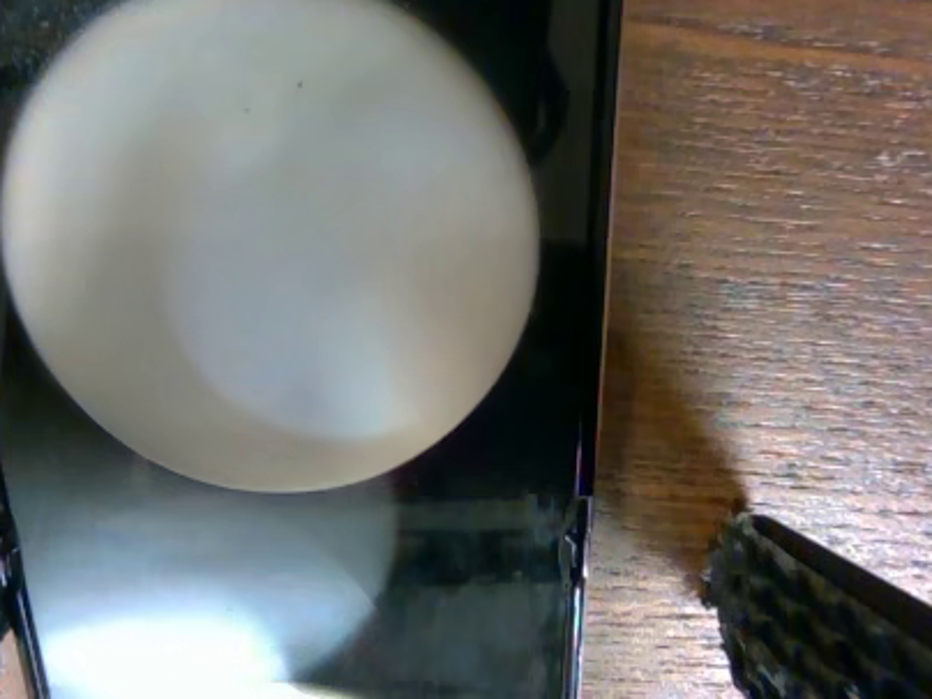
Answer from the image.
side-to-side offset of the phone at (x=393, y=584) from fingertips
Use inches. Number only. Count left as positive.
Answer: -0.1
